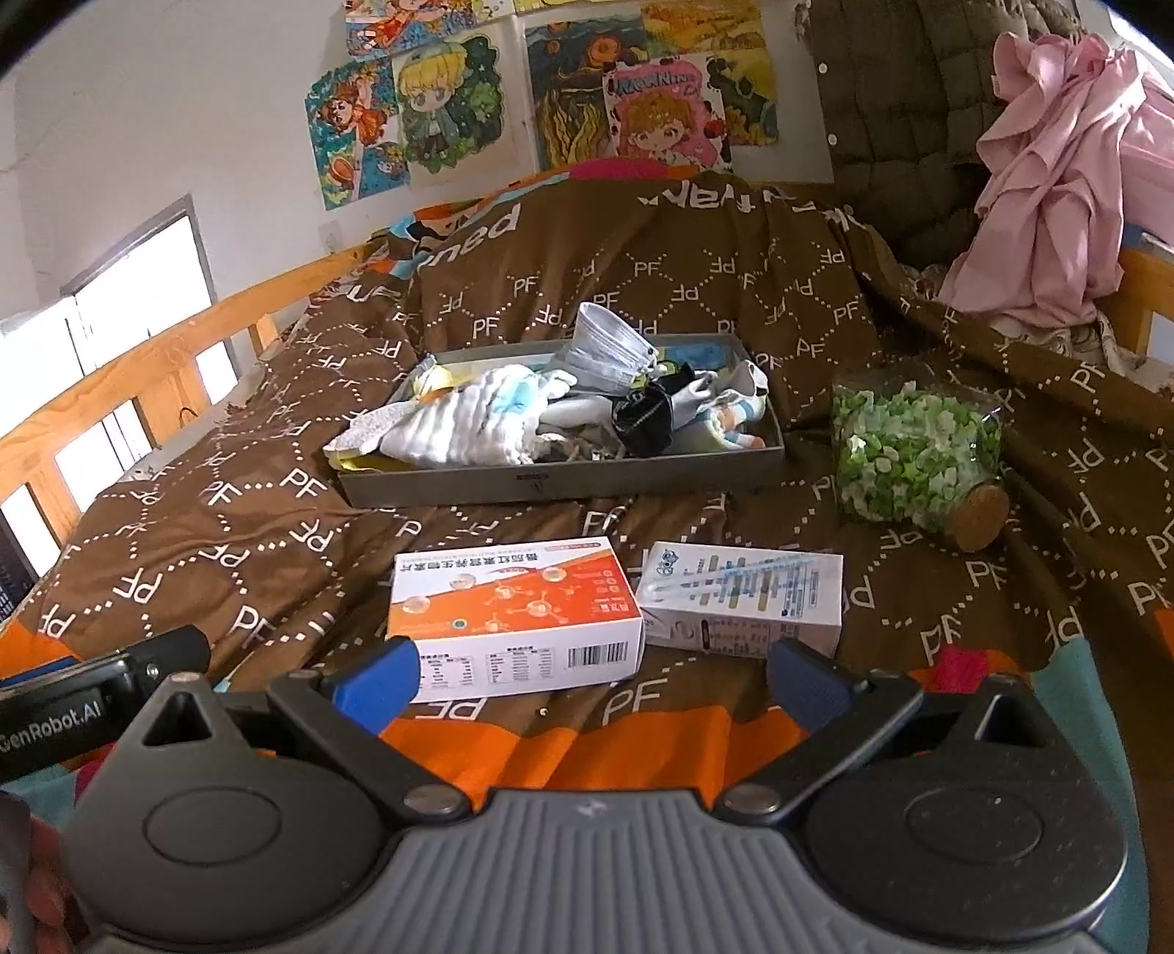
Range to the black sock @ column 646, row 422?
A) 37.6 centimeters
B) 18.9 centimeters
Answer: A
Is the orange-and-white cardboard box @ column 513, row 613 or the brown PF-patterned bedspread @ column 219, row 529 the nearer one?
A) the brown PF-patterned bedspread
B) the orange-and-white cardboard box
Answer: B
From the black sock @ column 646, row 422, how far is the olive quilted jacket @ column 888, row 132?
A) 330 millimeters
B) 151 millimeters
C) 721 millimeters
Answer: C
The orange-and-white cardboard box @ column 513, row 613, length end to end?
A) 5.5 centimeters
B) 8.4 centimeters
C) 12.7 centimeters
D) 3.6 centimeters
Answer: C
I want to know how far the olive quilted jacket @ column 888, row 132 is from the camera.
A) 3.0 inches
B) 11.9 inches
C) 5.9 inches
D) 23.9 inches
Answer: D
